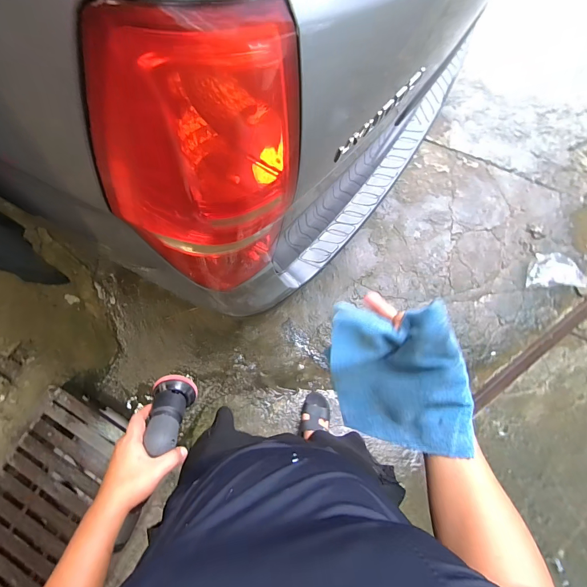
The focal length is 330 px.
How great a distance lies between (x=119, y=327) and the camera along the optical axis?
1424mm

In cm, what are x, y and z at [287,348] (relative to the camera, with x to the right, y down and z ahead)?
(-3.1, 24.0, 145.0)

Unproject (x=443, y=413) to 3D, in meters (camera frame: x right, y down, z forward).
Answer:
(0.190, 0.153, 0.441)

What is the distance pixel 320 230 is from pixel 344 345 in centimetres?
58.7

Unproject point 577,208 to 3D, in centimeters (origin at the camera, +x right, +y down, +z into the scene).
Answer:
(139.9, -42.5, 173.9)

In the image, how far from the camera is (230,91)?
0.360 m

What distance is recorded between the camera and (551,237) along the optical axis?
1698 millimetres

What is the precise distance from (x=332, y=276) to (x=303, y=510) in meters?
1.276

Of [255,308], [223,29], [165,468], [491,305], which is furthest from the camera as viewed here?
[491,305]

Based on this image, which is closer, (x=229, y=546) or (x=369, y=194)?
(x=229, y=546)

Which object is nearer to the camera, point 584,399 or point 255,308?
point 255,308

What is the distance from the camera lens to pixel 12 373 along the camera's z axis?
1242 millimetres

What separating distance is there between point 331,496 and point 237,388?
1143 millimetres

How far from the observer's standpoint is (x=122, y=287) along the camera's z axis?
1.440 m

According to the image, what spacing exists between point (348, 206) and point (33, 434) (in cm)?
140.4

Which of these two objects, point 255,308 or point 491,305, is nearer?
point 255,308

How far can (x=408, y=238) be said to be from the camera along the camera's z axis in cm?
160.2

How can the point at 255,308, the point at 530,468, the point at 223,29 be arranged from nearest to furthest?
the point at 223,29 → the point at 255,308 → the point at 530,468

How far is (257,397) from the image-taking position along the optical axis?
4.585 ft

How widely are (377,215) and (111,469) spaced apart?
148.3cm

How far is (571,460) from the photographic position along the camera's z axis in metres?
1.435

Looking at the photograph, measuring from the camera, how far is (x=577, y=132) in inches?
70.64

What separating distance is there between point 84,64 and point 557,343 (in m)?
1.891
